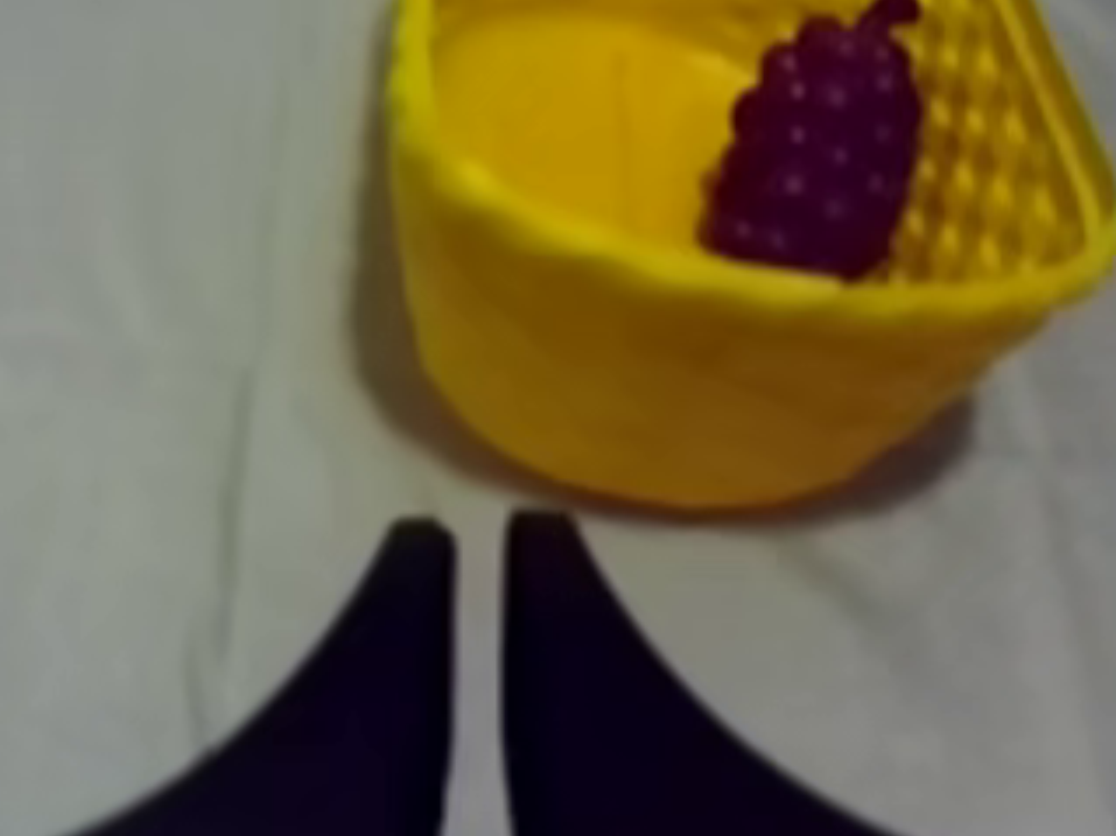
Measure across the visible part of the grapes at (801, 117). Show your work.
Real size ~ 5.8 cm
Edges: (731, 105), (918, 137)
Apparent size = sqrt((918 - 731)**2 + (137 - 105)**2) = 190 px
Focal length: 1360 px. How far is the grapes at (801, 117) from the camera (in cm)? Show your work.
Depth = focal length * real size / apparent size = 1360 * 5.8 / 190 = 41.5 cm
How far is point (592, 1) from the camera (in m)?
0.49
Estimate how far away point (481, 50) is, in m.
0.47
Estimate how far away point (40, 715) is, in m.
0.29
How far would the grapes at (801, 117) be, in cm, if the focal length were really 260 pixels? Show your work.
Depth = focal length * real size / apparent size = 260 * 5.8 / 190 = 7.9 cm
